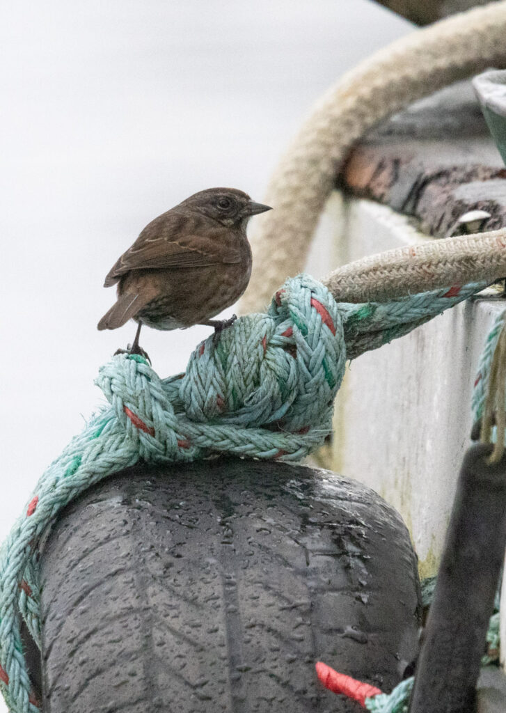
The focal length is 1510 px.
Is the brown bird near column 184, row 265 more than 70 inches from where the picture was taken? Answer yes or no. No
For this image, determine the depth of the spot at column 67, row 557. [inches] About 33.2 inches.
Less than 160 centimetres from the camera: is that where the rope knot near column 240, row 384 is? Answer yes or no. Yes
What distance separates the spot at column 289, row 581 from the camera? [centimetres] I'd say 80.1 centimetres.
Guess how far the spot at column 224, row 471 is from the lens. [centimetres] About 87.9 centimetres.
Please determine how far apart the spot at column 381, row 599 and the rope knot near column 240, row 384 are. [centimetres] About 16.0 centimetres apart.
